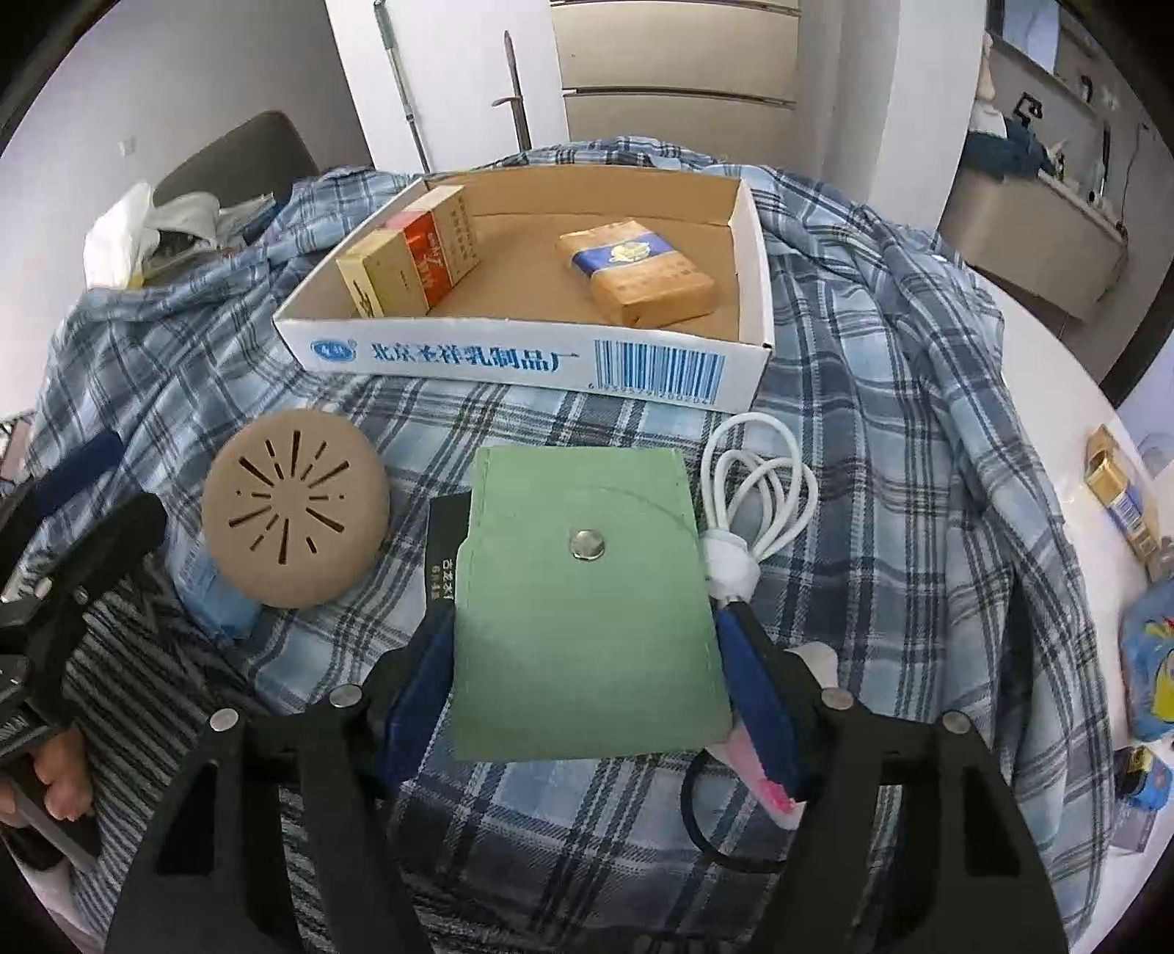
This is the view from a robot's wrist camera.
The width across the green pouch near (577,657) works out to 0.069 meters.
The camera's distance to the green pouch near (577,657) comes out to 0.109 meters.
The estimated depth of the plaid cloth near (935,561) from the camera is 0.138 meters.
